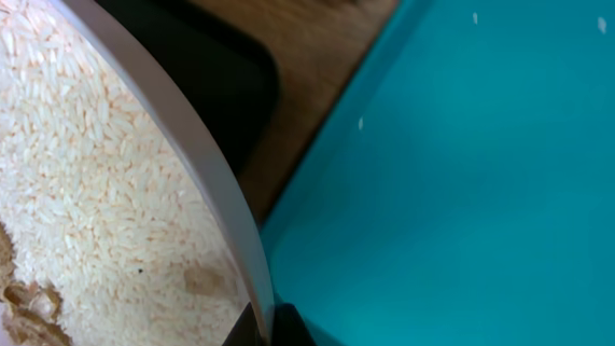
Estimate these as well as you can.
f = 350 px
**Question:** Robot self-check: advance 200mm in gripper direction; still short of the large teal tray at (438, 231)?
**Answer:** No

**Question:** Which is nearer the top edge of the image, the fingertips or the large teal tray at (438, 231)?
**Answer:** The large teal tray at (438, 231)

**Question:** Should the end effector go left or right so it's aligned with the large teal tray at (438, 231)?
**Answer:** Right

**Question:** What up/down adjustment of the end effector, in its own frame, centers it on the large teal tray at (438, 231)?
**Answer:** Down by 40mm

